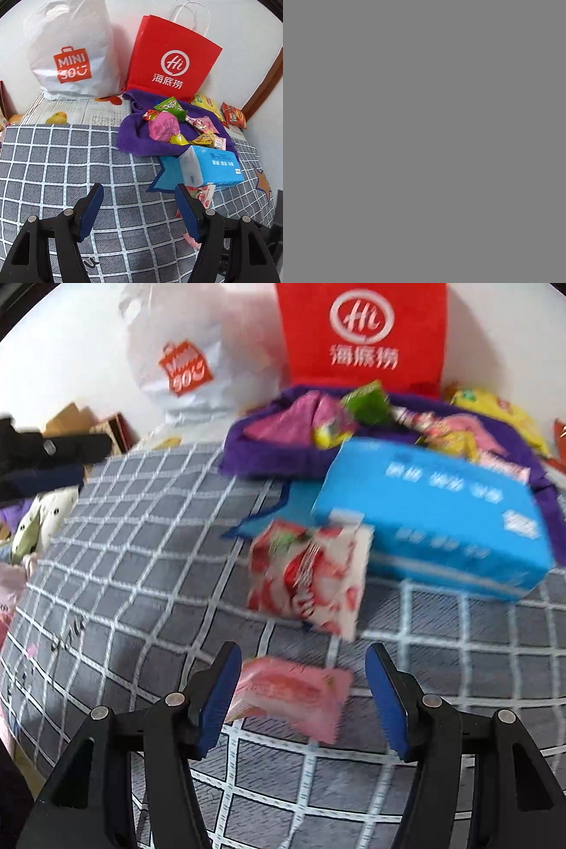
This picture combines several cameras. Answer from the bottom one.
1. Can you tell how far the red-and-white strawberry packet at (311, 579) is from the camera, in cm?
15.0 cm
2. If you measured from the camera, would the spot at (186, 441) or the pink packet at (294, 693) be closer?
The pink packet at (294, 693)
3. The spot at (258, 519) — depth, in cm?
22.5 cm
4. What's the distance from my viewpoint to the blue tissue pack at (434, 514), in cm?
12.9 cm
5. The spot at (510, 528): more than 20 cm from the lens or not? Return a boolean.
False
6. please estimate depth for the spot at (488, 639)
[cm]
13.3 cm
